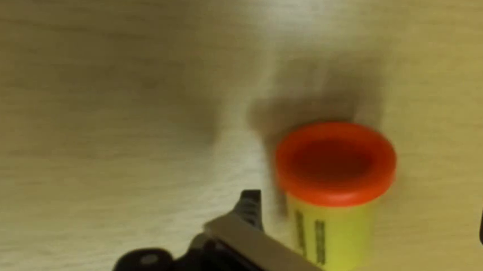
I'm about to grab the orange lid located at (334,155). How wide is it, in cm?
approximately 4.9 cm
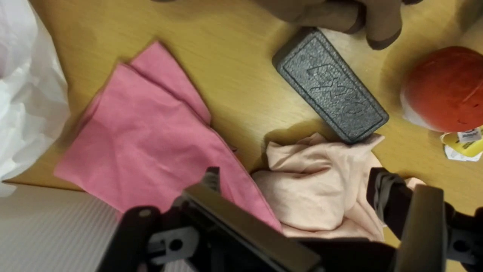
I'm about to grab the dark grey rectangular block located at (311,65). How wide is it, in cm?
approximately 4.8 cm
